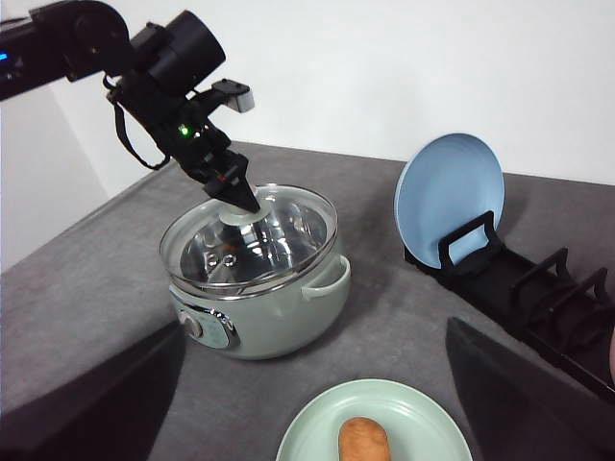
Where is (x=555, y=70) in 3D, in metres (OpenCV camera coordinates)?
(0.394, -0.260, 0.717)

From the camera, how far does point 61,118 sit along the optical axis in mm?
1513

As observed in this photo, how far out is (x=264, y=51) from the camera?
38.52 inches

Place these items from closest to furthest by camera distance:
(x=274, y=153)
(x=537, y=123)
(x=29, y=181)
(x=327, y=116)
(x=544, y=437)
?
(x=544, y=437) < (x=537, y=123) < (x=327, y=116) < (x=274, y=153) < (x=29, y=181)

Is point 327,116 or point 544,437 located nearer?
point 544,437

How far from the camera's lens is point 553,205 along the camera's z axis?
29.66 inches

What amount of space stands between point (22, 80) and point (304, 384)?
17.35 inches

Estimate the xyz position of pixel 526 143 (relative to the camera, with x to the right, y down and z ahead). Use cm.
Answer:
(38.9, -15.9, 80.9)

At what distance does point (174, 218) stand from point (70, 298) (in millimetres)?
248

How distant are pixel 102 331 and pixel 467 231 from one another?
582 mm

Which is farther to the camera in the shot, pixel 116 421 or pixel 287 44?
pixel 287 44

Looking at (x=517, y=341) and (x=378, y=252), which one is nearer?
(x=517, y=341)

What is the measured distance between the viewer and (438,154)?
62.8 centimetres

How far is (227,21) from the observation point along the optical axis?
977 mm

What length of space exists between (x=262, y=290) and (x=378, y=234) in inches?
12.58

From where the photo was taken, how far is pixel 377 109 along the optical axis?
36.36 inches

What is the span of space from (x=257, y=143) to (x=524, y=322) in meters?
0.82

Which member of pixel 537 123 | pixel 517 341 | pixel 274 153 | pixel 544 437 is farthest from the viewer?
pixel 274 153

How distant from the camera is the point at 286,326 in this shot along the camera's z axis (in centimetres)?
53.7

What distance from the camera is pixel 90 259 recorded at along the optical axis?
850mm

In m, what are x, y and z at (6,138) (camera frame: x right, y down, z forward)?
(-0.973, -0.284, 1.368)

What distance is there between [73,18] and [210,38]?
0.12m

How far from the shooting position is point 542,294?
1.921 feet
